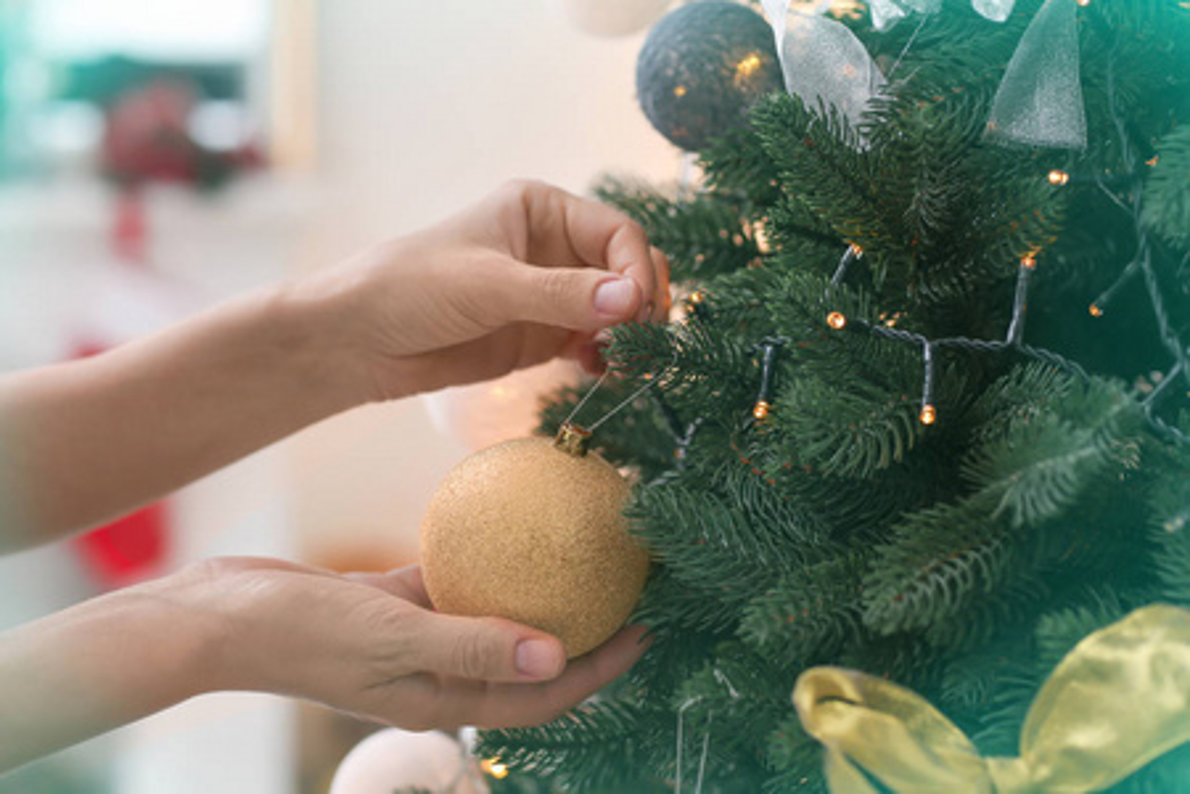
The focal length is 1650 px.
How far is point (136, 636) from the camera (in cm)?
61.9
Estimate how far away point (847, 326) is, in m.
0.543
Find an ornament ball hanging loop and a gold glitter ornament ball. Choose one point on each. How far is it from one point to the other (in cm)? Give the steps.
Ornament ball hanging loop: pixel (583, 435), depth ≈ 60.3 cm
Gold glitter ornament ball: pixel (535, 541), depth ≈ 56.8 cm
Offset across the image ≈ 3.9 cm
Depth offset = 60.3 - 56.8 = 3.5 cm
Straight-line distance = √(offset across the image² + depth offset²) = √(3.9² + 3.5²) = 5.2 cm
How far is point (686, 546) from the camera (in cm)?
56.1
